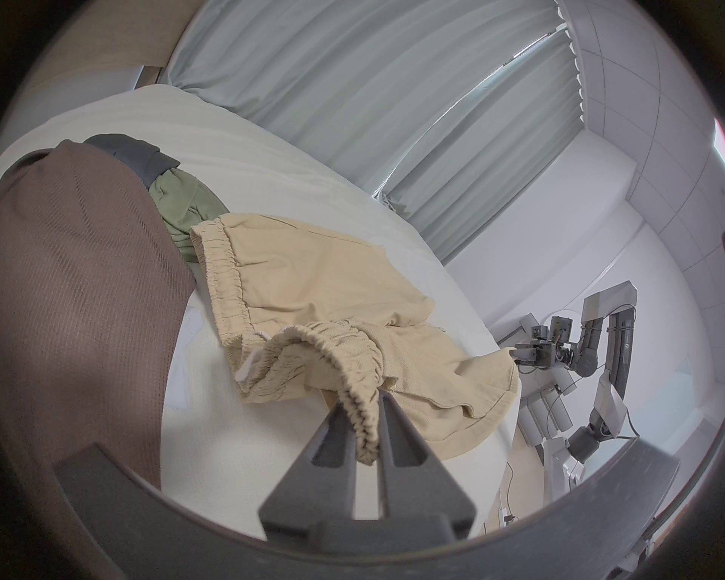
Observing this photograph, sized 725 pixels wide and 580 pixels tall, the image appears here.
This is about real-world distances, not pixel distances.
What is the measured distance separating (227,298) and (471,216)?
2.150 meters

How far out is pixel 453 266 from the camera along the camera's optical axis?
2173mm

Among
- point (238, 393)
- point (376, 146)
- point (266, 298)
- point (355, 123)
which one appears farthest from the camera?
point (376, 146)

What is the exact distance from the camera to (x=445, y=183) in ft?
4.550

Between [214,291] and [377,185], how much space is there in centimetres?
136.1

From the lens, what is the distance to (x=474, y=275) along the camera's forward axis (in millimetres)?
2011

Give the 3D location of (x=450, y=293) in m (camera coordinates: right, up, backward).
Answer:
(0.422, -0.020, -0.888)

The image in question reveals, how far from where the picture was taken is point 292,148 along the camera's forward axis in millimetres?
807

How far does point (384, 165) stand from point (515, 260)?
168.6 cm

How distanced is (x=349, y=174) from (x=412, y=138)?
0.476 meters

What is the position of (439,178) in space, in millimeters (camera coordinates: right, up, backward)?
(599, 863, -1328)

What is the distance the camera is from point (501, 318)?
2.127 m

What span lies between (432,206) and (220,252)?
1746mm

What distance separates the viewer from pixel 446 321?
55.4 centimetres

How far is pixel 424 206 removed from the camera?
1.551 metres

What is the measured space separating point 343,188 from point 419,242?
0.672m

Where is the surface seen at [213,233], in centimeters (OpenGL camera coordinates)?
(-13.8, 5.2, -15.1)

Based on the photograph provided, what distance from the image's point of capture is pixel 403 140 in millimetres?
1039

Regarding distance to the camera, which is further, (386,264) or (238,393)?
(386,264)

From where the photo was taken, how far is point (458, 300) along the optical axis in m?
0.949

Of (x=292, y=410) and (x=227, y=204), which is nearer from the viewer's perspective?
(x=292, y=410)

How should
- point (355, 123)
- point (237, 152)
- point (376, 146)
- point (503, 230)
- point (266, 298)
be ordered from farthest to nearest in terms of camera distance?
point (503, 230) → point (376, 146) → point (355, 123) → point (237, 152) → point (266, 298)

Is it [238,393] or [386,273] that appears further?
[386,273]
